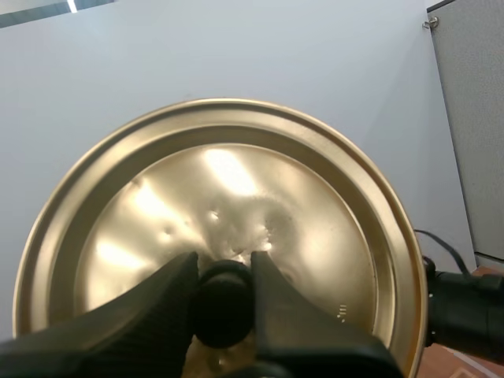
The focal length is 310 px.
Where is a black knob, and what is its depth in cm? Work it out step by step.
Position in the image: (224, 308)
Edges: (222, 260), (222, 348)
Apparent span = 348 - 260 = 88 px
Actual span ≈ 3.3 cm
Depth = focal length · actual span / apparent span = 310 · 3.3 / 88 = 11.6 cm
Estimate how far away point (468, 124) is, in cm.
64.5
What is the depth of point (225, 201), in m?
0.139
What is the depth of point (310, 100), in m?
0.535
